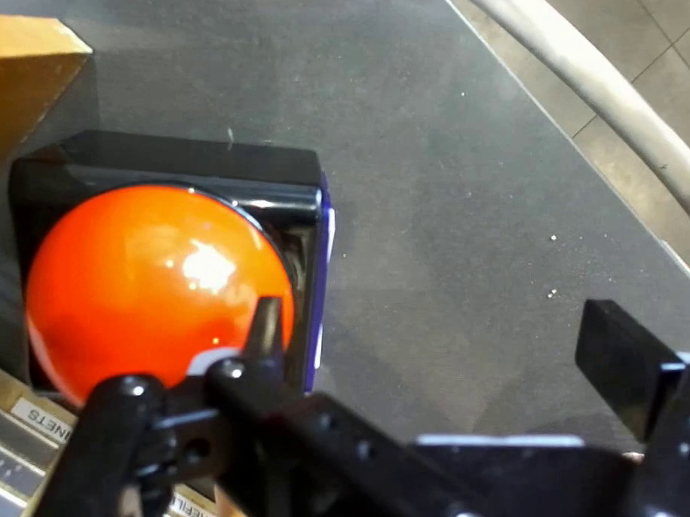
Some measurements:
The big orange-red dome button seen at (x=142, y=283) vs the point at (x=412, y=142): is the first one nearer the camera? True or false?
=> True
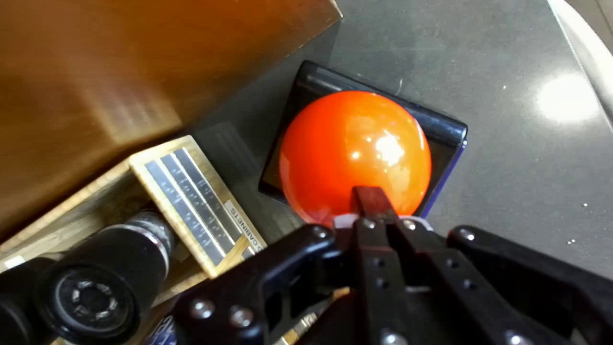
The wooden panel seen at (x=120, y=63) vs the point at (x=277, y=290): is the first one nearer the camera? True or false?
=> False
